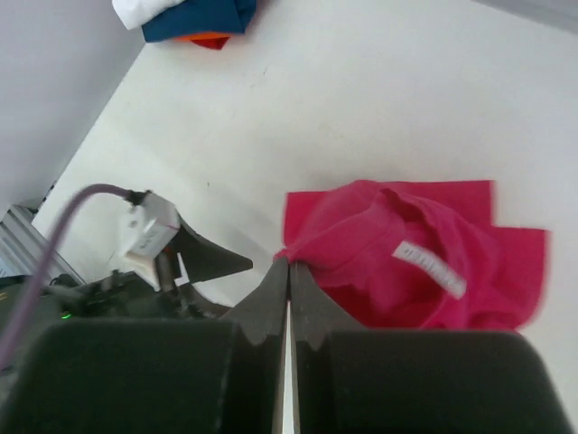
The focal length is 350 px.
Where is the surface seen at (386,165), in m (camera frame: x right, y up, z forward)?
(0.135, 0.078, 0.490)

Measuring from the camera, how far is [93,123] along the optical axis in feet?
2.226

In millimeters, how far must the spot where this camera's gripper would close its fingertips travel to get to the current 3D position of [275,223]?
378

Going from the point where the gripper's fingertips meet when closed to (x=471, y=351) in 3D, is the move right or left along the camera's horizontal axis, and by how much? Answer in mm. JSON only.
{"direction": "right", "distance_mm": 18}

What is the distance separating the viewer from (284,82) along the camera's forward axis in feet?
1.837

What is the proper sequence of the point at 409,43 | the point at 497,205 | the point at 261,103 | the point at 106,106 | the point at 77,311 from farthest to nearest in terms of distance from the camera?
the point at 106,106 → the point at 261,103 → the point at 409,43 → the point at 497,205 → the point at 77,311

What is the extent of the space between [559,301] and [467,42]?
0.355 meters

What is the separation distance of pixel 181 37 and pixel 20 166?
15.82 inches

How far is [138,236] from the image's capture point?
0.278 metres

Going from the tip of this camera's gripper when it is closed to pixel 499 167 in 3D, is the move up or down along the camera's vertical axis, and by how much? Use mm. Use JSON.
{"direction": "up", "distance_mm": 87}

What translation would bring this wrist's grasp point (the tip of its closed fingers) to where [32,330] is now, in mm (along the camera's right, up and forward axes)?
(-176, -57, 92)

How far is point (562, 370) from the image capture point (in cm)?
39.3

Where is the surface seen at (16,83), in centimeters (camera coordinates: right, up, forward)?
(-46.1, 23.3, 58.9)

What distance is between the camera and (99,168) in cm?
65.3

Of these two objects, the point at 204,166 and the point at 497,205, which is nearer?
the point at 497,205

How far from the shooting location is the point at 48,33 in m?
0.586

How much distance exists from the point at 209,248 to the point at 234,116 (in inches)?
10.53

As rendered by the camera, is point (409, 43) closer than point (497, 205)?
No

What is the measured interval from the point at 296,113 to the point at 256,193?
0.139 m

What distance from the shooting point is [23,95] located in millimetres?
607

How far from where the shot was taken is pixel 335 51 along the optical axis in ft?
1.777

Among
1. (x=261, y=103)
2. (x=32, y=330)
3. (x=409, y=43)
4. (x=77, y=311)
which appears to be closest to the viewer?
(x=32, y=330)

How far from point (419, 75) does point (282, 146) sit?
221 mm

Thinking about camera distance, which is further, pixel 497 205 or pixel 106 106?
pixel 106 106

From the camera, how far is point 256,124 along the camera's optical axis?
564 mm

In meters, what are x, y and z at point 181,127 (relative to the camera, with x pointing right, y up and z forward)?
(-0.189, 0.164, 0.609)

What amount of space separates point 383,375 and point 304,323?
5.0cm
